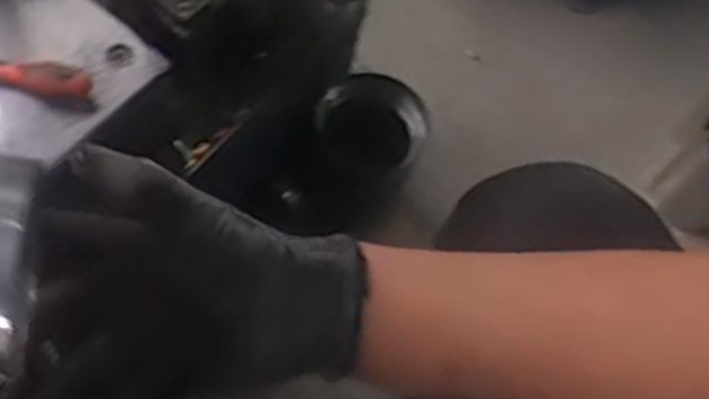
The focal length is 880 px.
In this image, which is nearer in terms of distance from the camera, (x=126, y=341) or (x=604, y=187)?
(x=126, y=341)

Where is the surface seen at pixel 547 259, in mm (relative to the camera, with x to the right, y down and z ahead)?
(89, 28, 445)

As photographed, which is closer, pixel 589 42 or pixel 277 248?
pixel 277 248

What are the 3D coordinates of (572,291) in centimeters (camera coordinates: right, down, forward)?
(9.8, 4.2, 43.4)

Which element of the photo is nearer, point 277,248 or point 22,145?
point 277,248

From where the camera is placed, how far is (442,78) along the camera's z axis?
126.7cm

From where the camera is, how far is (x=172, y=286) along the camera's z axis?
1.274ft

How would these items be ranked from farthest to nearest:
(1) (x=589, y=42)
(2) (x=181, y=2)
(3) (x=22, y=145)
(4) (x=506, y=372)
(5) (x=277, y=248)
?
1. (1) (x=589, y=42)
2. (2) (x=181, y=2)
3. (3) (x=22, y=145)
4. (4) (x=506, y=372)
5. (5) (x=277, y=248)

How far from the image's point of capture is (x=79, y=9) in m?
0.595

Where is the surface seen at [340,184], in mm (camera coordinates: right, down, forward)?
(-17, -16, 945)

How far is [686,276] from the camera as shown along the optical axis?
1.460ft

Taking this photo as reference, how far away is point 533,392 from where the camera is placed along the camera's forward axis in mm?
432

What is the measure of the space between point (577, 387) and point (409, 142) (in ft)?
1.827

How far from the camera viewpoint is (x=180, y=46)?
0.736 meters

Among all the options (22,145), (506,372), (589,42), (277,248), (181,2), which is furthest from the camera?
(589,42)

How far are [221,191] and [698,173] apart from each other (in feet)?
1.794

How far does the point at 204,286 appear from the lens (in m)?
0.382

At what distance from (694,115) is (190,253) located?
96.3cm

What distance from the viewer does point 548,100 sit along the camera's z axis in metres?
1.246

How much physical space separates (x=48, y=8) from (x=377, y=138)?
1.408ft

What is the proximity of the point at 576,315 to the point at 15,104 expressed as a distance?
0.367 meters

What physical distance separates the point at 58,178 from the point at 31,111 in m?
0.237

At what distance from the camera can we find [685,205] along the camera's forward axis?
44.23 inches
